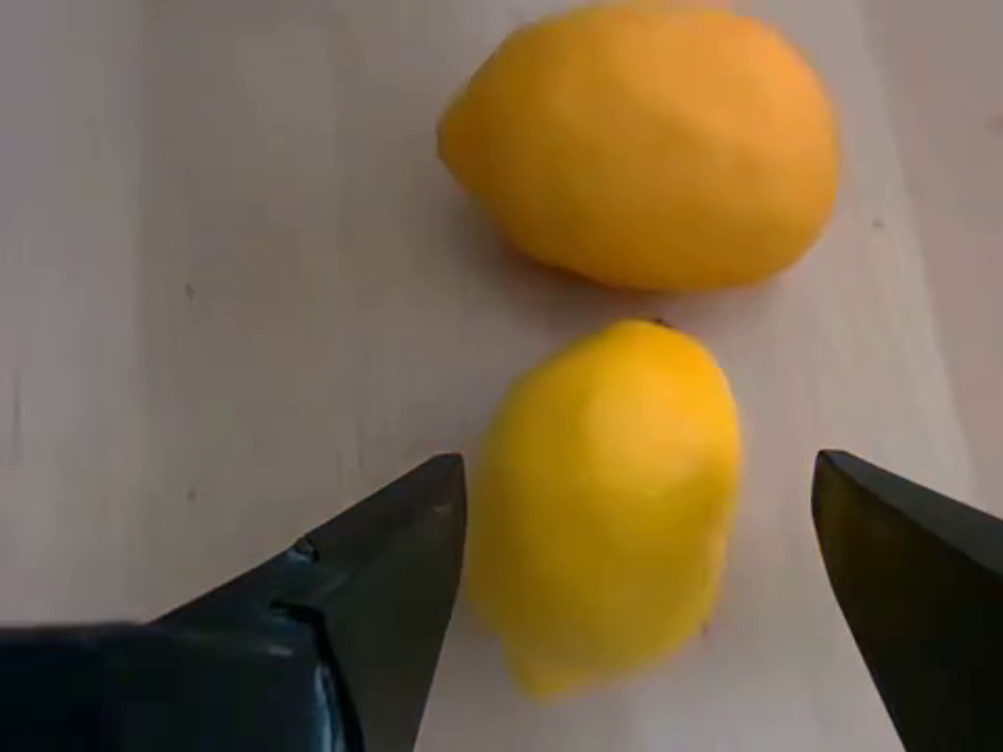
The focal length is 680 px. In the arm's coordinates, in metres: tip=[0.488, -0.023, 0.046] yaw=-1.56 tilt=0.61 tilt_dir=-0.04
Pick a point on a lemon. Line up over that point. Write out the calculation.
Lemon: at (604, 504)
Going straight down, the gripper lands at: (632, 489)
Error right in the image ≈ -0.004 m
Error up in the image ≈ -0.002 m
Image right, in the arm's axes = (cos(yaw), sin(yaw)) = (cos(-1.56), sin(-1.56)) = (0.011, -1.000)
Image up, in the arm's axes = (-sin(yaw), cos(yaw)) = (1.000, 0.011)
Move = error right × image right + error up × image up = -0.004 × (0.011, -1.000) + (-0.002) × (1.000, 0.011) = (-0.002, 0.004) m
Target = tip + move = (0.488, -0.023) + (-0.002, 0.004) = (0.486, -0.019) m
Distance to move = √((-0.002)² + 0.004²) = 0.004 m
Already lined up (within 0.02 m)? 0.004 < 0.02, so yes
